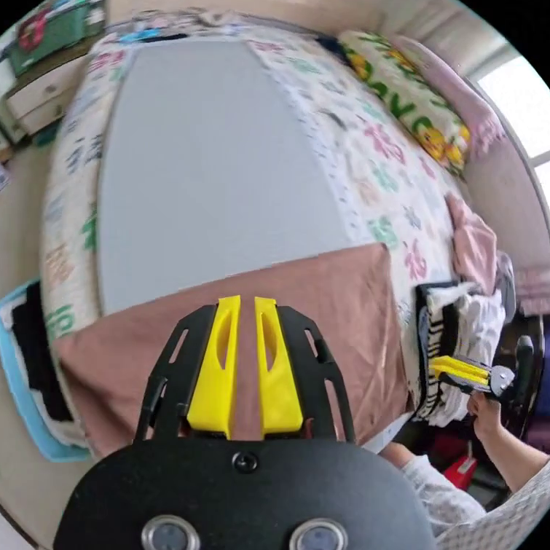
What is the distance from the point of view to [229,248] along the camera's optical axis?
330mm

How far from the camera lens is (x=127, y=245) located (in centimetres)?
27.4

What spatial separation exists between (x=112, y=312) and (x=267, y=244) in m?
0.276

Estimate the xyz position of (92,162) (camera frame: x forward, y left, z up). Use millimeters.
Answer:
(293, 370, 262)

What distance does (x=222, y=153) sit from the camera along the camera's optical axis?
0.373m

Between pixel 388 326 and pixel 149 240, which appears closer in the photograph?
pixel 149 240

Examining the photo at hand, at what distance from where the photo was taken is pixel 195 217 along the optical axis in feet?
1.058

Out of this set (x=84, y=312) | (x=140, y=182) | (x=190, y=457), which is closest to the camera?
(x=190, y=457)

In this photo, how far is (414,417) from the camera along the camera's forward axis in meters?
0.440

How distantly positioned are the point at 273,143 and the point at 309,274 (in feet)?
1.018

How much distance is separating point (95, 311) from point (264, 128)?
0.516m

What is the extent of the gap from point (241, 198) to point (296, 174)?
0.145 metres

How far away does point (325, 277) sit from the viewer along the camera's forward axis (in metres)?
0.374

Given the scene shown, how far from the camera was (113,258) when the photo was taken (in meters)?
0.261

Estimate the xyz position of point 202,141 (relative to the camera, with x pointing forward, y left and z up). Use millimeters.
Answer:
(367, 139, 282)

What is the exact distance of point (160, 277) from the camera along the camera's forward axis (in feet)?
0.922

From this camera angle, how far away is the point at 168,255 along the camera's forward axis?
293 mm

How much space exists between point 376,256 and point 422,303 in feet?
0.645

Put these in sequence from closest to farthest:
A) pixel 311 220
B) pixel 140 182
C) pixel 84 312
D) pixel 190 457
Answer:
pixel 190 457 < pixel 84 312 < pixel 140 182 < pixel 311 220

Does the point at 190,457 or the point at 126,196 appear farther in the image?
the point at 126,196

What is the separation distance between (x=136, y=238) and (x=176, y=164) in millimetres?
165

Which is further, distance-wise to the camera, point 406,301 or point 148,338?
point 406,301

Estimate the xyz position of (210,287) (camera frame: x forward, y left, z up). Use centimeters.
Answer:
(30.0, 9.8, -1.7)
